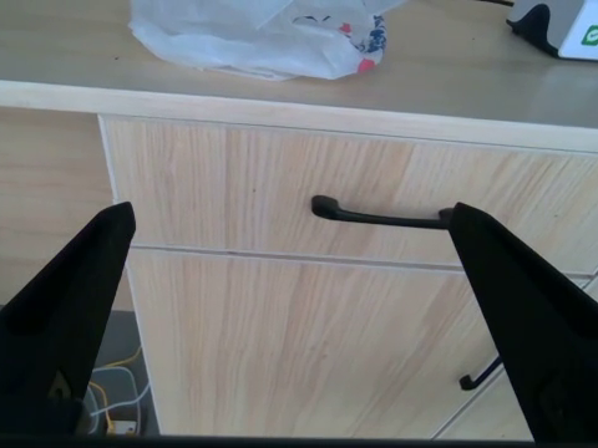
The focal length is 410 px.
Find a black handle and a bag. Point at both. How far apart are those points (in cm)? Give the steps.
Black handle: at (328, 210), depth ≈ 30.8 cm
Bag: at (269, 39), depth ≈ 27.7 cm
Difference in the image plane ≈ 12.4 cm
Depth difference = 30.8 - 27.7 = 3.1 cm
Total distance = √(difference in the image plane² + depth difference²) = √(12.4² + 3.1²) = 12.8 cm
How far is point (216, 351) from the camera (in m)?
0.479
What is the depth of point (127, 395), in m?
1.071
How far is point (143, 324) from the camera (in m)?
0.440
